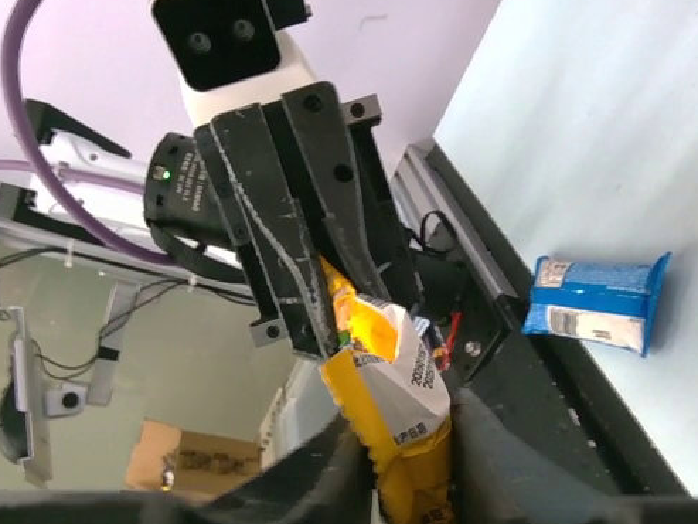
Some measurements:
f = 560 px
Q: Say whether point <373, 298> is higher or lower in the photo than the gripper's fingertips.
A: In the photo, point <373, 298> appears higher than the gripper's fingertips.
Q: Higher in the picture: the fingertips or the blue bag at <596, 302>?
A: The blue bag at <596, 302> is higher in the picture.
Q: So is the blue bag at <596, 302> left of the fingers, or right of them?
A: Right, no doubt.
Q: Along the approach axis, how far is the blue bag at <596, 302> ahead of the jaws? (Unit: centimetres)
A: Something like 16.5 cm.
